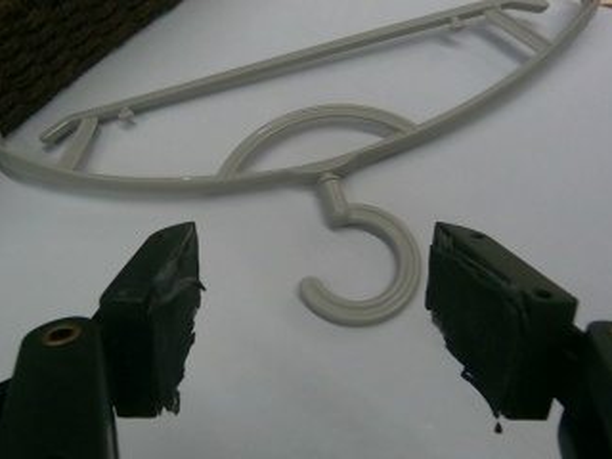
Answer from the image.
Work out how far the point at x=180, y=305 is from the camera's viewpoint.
about 8.4 cm
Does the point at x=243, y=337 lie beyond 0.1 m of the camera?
yes
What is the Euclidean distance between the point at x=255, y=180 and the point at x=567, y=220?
about 16.9 cm
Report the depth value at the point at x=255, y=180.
about 24.4 cm
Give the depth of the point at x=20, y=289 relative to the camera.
about 22.3 cm
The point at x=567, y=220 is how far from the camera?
about 22.5 cm
